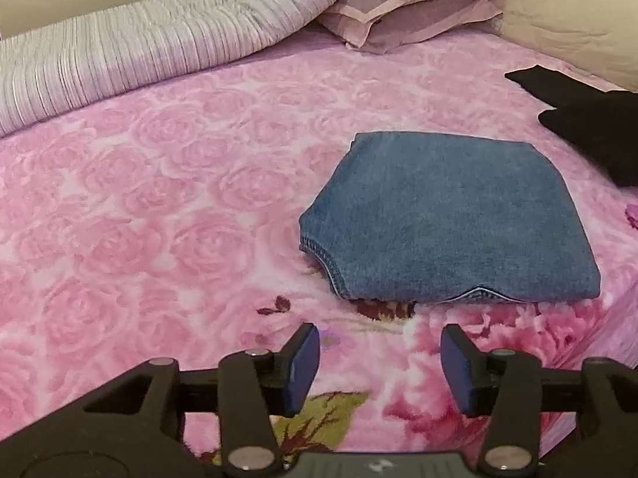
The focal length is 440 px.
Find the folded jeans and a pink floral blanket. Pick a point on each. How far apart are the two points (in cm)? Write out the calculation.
Folded jeans: at (445, 220), depth ≈ 42.1 cm
Pink floral blanket: at (125, 205), depth ≈ 50.2 cm
Difference across the image ≈ 39.2 cm
Depth difference = 50.2 - 42.1 = 8.1 cm
Distance = √(difference across the image² + depth difference²) = √(39.2² + 8.1²) = 40.0 cm
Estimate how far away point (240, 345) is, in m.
0.347
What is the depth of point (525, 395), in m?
0.082
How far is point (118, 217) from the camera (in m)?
0.482
